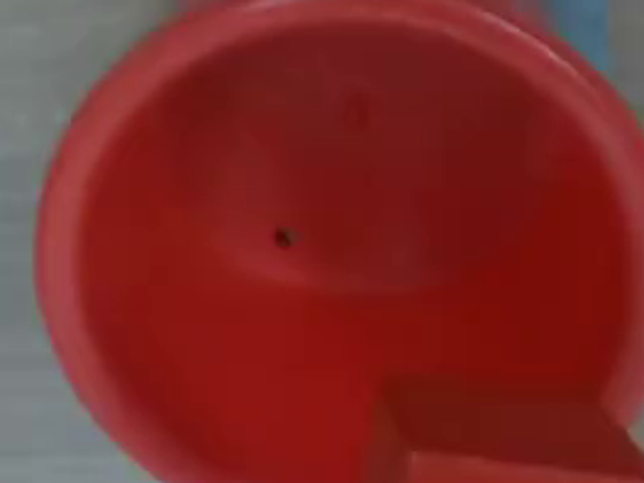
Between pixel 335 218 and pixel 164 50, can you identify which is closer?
pixel 164 50

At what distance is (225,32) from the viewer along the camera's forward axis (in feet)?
0.681

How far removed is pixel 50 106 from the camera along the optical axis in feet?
0.961

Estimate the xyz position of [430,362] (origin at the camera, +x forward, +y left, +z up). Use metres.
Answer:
(0.273, -0.019, -0.022)

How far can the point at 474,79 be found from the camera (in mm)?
276

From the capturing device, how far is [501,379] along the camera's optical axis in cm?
25.5

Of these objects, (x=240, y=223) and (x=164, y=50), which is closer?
(x=164, y=50)

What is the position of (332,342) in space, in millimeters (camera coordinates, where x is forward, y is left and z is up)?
(285, -2, -19)

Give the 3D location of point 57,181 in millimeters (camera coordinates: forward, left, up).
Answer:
(217, 39, 9)

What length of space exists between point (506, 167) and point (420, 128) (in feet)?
0.057

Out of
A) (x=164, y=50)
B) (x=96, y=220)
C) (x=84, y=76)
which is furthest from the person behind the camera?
(x=84, y=76)

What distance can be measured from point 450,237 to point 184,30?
0.324 feet

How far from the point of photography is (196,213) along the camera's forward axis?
0.968 ft

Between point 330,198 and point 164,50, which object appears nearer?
point 164,50

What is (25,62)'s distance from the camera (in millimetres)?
289

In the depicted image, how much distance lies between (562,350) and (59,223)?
0.083 metres

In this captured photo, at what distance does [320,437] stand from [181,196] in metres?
0.059

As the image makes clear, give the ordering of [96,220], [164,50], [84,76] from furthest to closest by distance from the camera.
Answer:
[84,76] → [96,220] → [164,50]

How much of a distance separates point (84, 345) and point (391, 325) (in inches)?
2.93

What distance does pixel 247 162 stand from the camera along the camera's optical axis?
290mm

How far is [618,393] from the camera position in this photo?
0.228m

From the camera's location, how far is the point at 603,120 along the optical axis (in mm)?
207
